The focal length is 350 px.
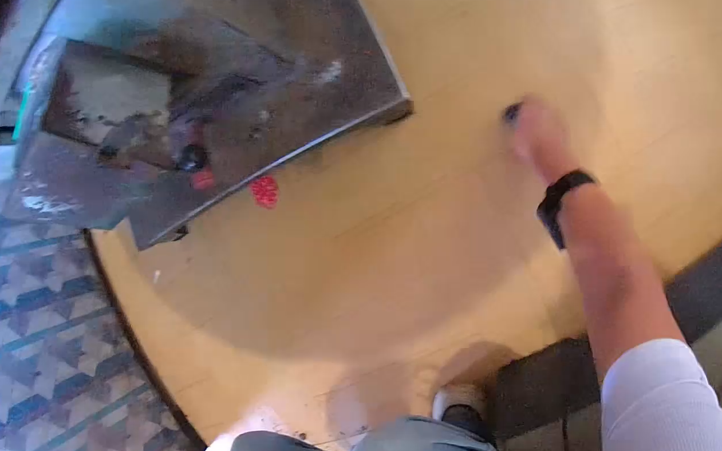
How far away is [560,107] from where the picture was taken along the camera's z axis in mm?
458

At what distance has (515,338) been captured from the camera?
0.52 metres

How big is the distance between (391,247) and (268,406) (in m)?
0.46

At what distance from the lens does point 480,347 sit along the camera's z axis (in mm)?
540

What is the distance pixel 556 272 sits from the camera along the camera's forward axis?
49.0cm

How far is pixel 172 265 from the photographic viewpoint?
70.4cm

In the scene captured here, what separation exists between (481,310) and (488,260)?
82mm

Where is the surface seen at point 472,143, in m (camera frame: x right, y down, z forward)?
(0.170, -0.129, 0.517)

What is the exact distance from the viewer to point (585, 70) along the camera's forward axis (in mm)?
432

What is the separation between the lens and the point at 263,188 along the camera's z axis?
0.61 metres

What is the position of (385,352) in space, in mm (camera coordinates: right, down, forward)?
(40, 223, 589)

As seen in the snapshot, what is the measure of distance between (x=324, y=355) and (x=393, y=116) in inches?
17.39

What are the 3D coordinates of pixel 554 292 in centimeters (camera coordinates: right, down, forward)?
(30.6, 10.7, 49.2)

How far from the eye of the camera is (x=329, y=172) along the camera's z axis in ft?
1.92

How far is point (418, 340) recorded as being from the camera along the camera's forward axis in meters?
0.57

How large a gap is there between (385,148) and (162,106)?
35.2 cm
